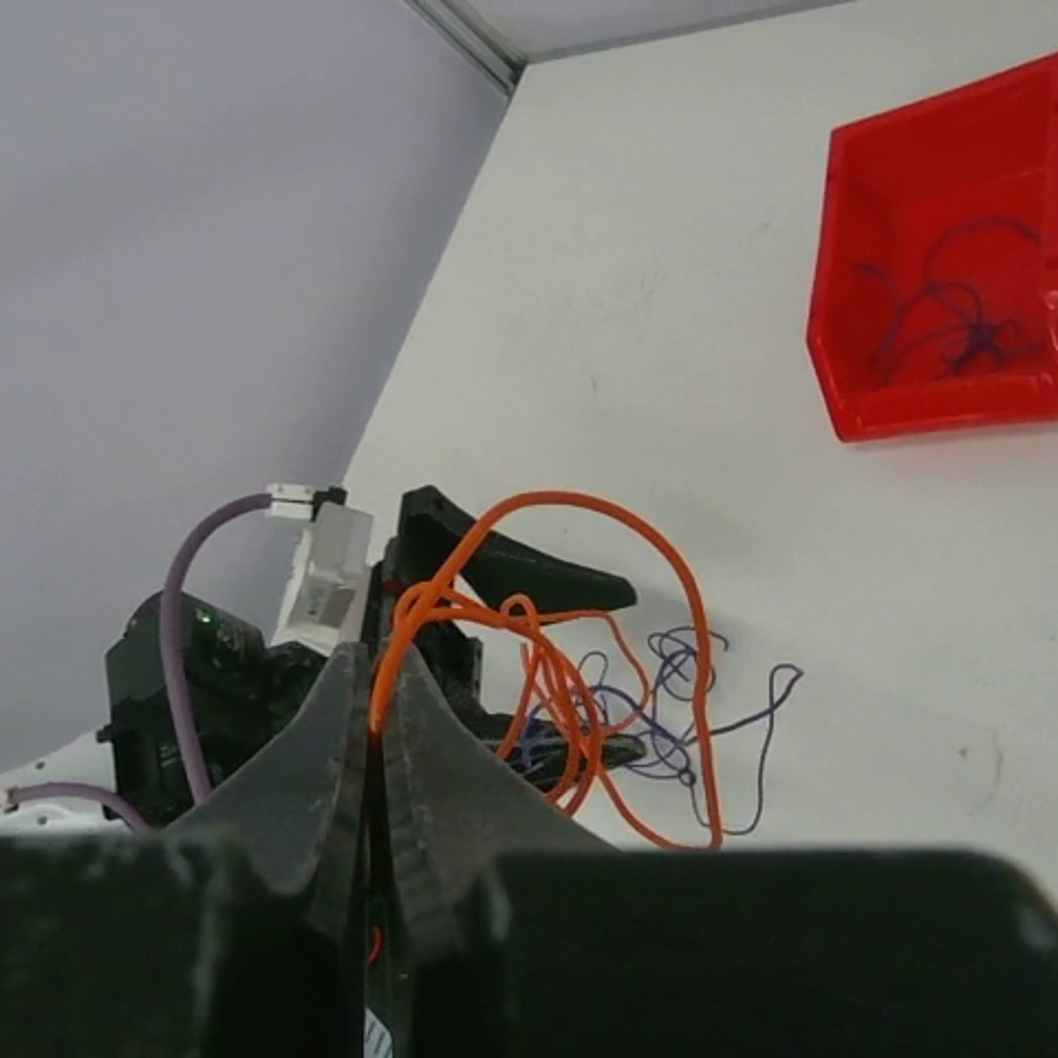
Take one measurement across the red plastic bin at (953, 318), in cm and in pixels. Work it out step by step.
True size: about 18.0 cm
Edge pixels: (940, 96), (976, 424)
Apparent size = sqrt((976 - 940)^2 + (424 - 96)^2) = 330 px
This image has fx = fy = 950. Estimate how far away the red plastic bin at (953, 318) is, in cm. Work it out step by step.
Depth = focal length * true size / apparent size = 950 * 18.0 / 330 = 51.8 cm
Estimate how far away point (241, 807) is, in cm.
8.1
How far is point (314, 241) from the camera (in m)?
0.904
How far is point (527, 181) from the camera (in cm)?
87.5
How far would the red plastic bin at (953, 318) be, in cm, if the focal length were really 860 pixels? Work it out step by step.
Depth = focal length * true size / apparent size = 860 * 18.0 / 330 = 46.9 cm
